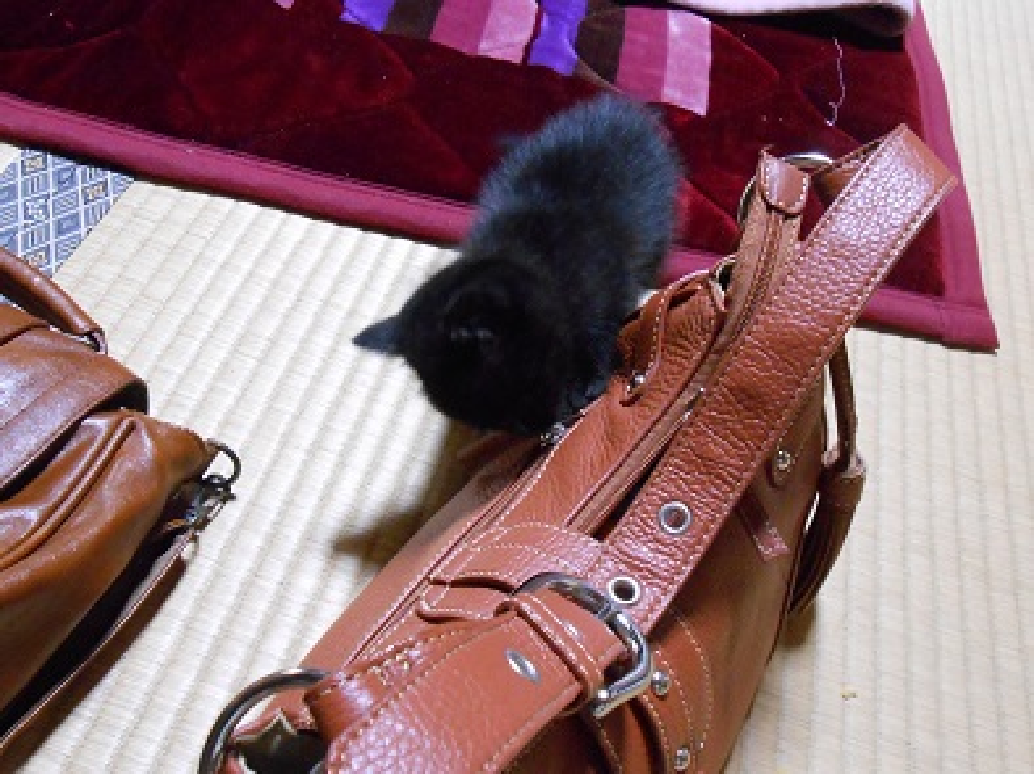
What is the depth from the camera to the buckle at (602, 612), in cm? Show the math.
Opposite edges: (542, 572), (621, 704)
True size parallel to the image plane ≈ 4.3 cm
Apparent size = √((621 − 542)² + (704 − 572)²) = 154 px
Focal length ≈ 900 px
Depth = focal length × true size / apparent size = 900 × 4.3 / 154 = 25.1 cm
